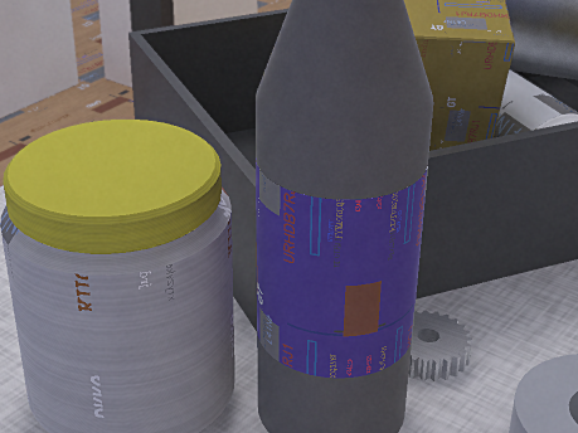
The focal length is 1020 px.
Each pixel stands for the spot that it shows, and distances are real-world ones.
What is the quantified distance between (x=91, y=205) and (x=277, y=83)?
7.6 centimetres

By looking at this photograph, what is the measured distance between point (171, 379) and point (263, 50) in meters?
0.29

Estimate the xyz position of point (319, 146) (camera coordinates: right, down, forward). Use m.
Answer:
(0.010, -0.022, 0.327)

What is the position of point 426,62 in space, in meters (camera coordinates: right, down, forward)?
(0.062, -0.070, 0.471)

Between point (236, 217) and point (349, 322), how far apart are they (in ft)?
0.37

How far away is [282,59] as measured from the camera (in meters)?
0.33

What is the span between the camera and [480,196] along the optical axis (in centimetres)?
47.1

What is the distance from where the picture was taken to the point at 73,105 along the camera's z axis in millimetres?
2564

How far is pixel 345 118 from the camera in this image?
0.32 meters

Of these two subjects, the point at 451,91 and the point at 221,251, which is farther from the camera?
the point at 451,91

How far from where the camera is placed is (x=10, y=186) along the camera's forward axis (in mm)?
355

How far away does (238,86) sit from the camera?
61.7cm

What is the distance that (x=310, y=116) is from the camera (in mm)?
325

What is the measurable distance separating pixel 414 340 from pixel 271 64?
0.16 metres

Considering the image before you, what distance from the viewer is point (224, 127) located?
2.056 ft
